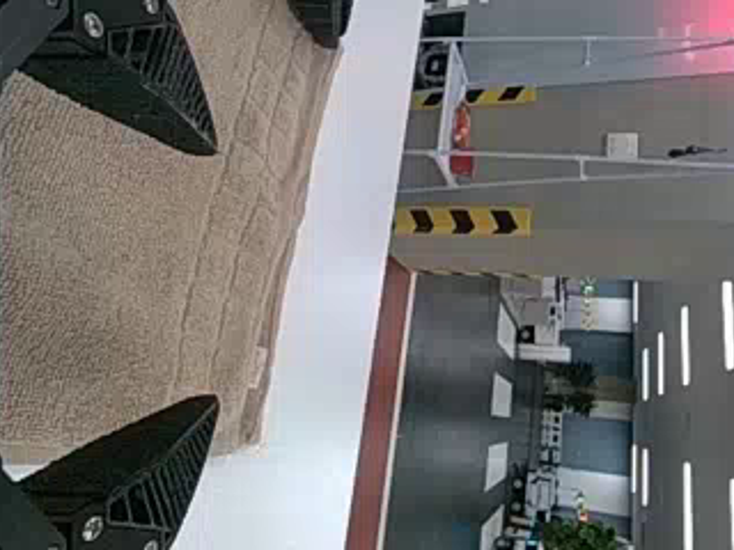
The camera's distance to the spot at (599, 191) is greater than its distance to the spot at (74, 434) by 1.75 m.
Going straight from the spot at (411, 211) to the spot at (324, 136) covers 1.90 m.
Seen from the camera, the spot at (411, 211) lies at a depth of 2.29 m.
